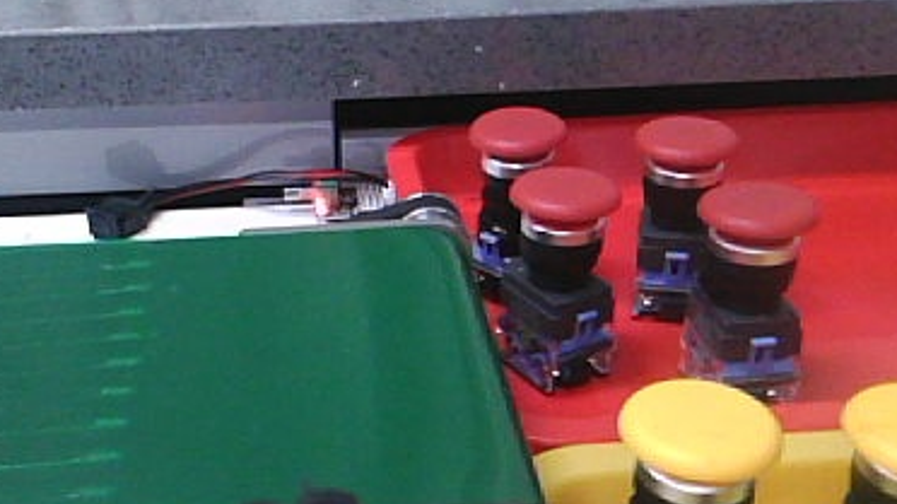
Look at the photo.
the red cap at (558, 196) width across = 3.7cm
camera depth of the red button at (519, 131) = 46.3cm
